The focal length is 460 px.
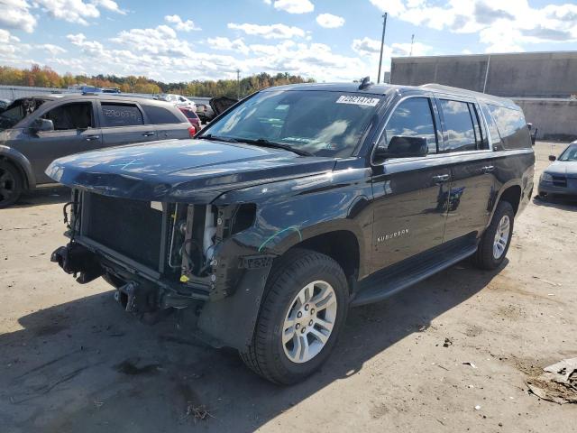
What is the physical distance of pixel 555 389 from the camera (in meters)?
3.30

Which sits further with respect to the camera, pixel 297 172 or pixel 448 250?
pixel 448 250

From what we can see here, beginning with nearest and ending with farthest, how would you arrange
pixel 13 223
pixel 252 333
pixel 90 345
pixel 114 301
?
pixel 252 333 < pixel 90 345 < pixel 114 301 < pixel 13 223

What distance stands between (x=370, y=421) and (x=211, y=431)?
97 cm

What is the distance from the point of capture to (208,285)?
264 centimetres

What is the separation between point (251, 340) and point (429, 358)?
5.25 feet

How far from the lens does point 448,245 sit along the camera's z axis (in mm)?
4695

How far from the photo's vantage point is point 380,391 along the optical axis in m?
3.16

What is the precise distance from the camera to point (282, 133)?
3775mm

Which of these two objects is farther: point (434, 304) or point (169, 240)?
point (434, 304)

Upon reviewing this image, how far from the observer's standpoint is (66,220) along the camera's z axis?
375cm

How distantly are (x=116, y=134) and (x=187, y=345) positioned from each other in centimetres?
579

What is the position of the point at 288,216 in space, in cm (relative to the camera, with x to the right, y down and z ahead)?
(0, 0, 279)

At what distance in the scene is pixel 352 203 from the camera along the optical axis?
323cm

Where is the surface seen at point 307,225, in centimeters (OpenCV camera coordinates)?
(12, 6, 288)

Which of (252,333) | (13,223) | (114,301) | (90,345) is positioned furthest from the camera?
(13,223)

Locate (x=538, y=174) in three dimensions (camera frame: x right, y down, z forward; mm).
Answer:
(7878, -1320, 14469)

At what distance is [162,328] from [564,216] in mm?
8652

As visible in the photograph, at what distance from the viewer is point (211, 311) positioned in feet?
8.76

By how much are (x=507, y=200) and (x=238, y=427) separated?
180 inches

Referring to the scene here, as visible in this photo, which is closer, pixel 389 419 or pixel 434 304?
pixel 389 419

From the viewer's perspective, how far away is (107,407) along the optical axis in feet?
9.25

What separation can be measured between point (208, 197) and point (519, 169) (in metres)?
4.53
